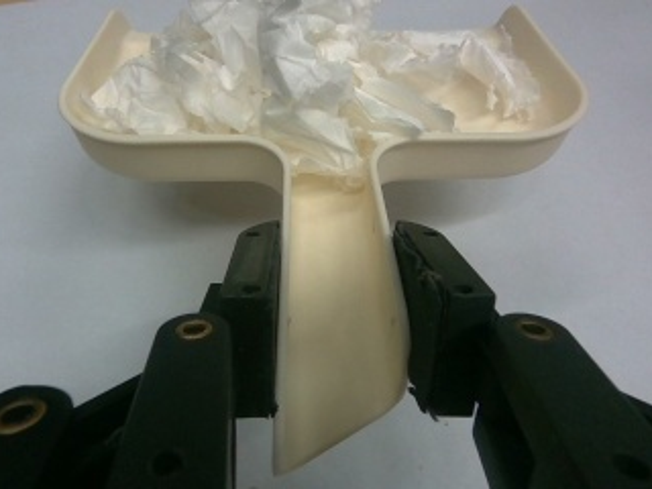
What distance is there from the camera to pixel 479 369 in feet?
0.248

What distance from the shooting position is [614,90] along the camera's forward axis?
267 mm

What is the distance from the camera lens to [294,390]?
0.089 m

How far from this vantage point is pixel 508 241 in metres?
0.195

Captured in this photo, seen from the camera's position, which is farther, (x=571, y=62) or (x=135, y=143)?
(x=571, y=62)

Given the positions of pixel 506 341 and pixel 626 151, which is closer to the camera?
pixel 506 341

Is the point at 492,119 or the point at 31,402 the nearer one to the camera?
the point at 31,402

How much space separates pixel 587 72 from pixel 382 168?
0.225m

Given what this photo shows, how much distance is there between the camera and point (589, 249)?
19.5 cm

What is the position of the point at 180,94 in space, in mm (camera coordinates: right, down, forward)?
(-47, -48, 138)

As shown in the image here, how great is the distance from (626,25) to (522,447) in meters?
0.356

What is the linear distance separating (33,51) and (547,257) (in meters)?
0.310

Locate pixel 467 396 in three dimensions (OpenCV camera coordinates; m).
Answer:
(0.024, 0.026, 0.078)

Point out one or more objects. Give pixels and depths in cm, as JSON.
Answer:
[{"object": "dustpan", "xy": [333, 257], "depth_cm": 10.6}, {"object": "crumpled paper", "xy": [312, 70], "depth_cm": 12.8}]

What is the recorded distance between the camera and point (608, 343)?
0.556 ft

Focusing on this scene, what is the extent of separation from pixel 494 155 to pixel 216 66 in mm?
90

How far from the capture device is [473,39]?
156 millimetres

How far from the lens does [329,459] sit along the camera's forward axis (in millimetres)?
137
